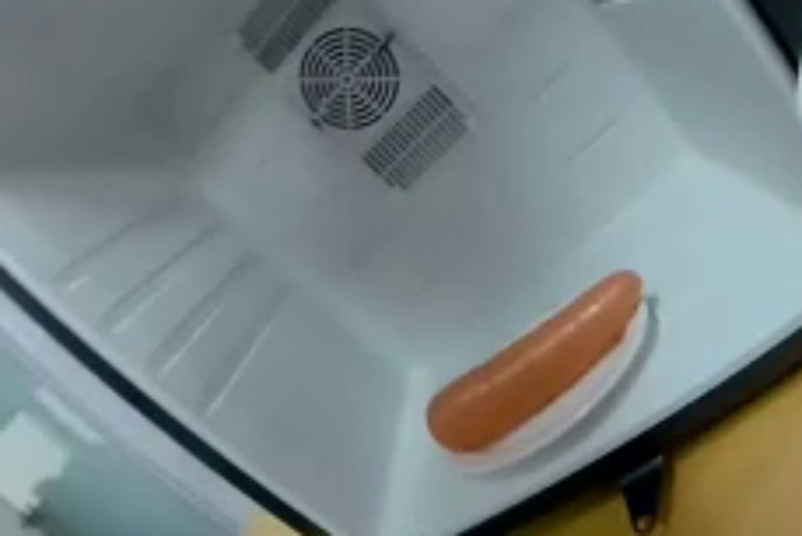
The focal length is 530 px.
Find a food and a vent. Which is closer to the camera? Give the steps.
Food: pixel (548, 362), depth ≈ 33.1 cm
Vent: pixel (432, 120), depth ≈ 42.1 cm
Comparison: 33.1 < 42.1
Closer: food
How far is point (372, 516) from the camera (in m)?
0.378
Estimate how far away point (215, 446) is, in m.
0.324
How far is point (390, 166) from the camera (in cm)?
44.1
